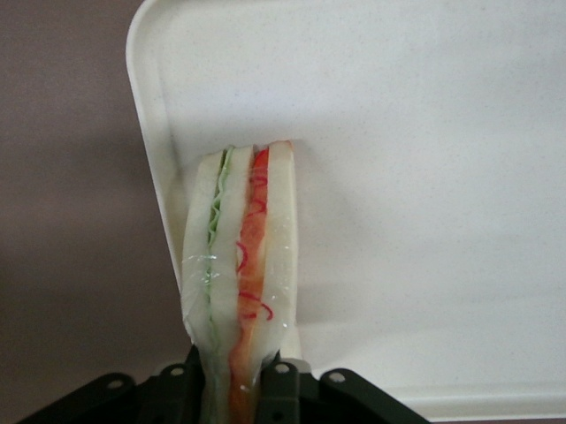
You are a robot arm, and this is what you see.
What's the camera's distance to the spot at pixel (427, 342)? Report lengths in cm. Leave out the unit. 22
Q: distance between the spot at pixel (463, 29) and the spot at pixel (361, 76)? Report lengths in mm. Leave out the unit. 51
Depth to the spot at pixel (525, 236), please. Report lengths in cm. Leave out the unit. 19
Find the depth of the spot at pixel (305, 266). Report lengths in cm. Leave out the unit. 21
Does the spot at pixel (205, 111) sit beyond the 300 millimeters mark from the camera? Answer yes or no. no
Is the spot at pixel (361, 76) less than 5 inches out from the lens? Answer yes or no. no
